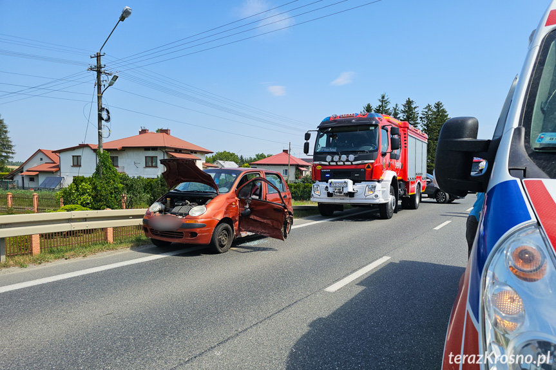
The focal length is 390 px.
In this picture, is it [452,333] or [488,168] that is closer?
[452,333]

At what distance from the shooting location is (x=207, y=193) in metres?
7.67

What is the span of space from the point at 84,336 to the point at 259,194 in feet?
16.2

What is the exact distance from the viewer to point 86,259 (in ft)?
21.8

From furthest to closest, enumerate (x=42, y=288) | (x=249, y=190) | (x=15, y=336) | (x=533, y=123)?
(x=249, y=190), (x=42, y=288), (x=15, y=336), (x=533, y=123)

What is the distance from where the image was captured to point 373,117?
12578 millimetres

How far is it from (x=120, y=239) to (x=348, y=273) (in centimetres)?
510

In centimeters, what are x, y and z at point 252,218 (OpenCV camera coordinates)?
(-49, 65, 766)

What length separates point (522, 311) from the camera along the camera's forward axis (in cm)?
129

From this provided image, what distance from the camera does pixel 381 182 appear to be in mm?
12367

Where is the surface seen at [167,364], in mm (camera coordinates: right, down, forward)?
(-847, 1374, 3012)

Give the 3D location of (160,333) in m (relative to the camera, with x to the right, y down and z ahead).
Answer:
(-1.08, 1.36, 3.61)

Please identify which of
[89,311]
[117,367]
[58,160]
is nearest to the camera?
[117,367]

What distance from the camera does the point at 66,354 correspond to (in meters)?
3.17

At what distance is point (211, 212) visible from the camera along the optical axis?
7.03m

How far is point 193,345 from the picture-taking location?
3354mm

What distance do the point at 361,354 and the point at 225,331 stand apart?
1244 millimetres

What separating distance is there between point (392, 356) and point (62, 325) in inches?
120

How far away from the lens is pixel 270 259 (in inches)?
266

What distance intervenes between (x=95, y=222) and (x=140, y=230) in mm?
1574

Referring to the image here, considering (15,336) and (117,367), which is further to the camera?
(15,336)

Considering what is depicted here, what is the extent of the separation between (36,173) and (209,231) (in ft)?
227

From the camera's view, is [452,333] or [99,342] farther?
[99,342]
